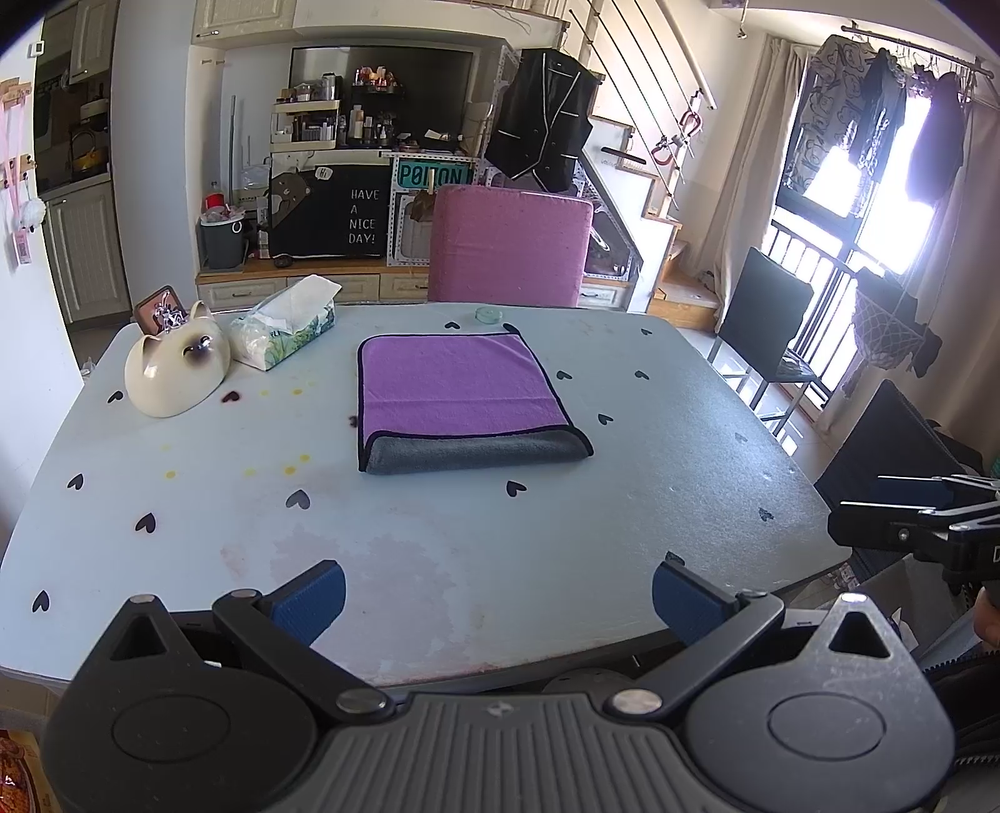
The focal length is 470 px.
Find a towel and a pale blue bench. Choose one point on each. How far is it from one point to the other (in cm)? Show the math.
Towel: pixel (463, 401), depth ≈ 65.3 cm
Pale blue bench: pixel (188, 501), depth ≈ 44.9 cm
Gap across the image ≈ 33.2 cm
Depth gap = 65.3 - 44.9 = 20.4 cm
Distance = √(gap across the image² + depth gap²) = √(33.2² + 20.4²) = 39.0 cm
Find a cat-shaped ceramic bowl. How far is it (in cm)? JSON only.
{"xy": [175, 369], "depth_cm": 50.8}
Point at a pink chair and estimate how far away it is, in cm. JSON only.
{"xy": [510, 247], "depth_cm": 199.3}
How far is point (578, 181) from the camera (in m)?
2.030
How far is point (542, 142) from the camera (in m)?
1.793
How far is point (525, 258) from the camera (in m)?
2.046
